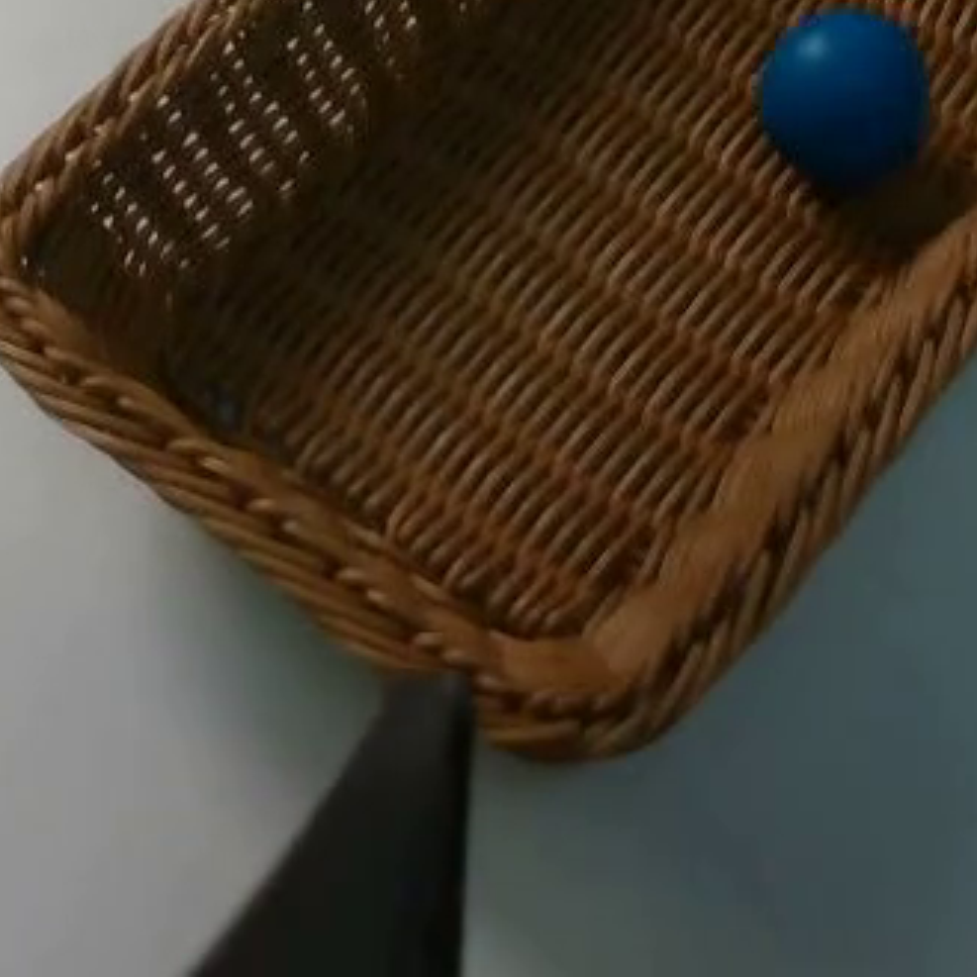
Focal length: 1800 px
(1) check: width of the blue ball < 0.074 m?
Solution: Yes
